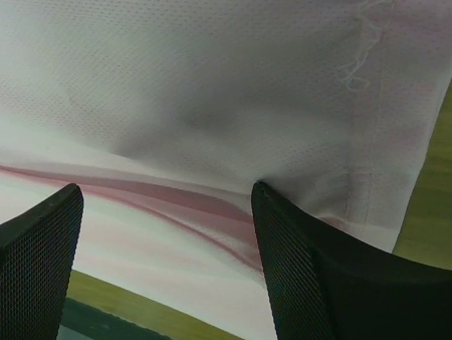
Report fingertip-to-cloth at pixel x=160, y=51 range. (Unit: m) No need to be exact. 0.06 m
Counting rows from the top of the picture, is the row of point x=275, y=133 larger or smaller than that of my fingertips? smaller
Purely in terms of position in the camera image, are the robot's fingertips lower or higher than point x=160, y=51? lower
